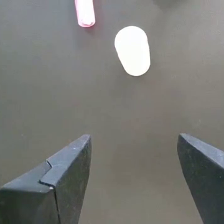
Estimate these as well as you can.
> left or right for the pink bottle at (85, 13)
Left.
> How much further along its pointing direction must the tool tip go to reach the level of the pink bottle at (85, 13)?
18.9 centimetres.
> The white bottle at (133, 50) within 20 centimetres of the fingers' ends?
Yep.
